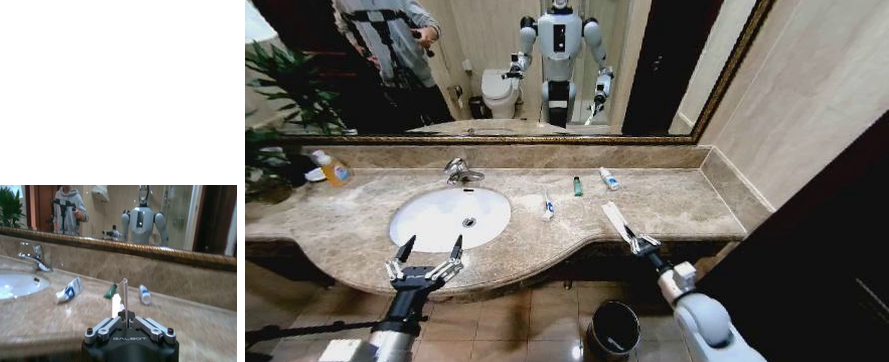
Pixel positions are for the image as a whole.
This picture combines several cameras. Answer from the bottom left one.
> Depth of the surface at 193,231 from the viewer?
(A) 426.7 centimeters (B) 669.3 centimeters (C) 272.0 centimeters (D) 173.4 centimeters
D
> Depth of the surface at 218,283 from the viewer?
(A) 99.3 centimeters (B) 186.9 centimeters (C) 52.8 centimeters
C
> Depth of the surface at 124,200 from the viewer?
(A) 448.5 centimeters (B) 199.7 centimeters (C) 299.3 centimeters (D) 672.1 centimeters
C
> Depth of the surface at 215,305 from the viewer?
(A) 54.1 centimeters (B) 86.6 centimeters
A
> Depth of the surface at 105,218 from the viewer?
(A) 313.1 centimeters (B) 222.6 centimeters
A
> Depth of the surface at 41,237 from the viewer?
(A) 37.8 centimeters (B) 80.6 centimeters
B
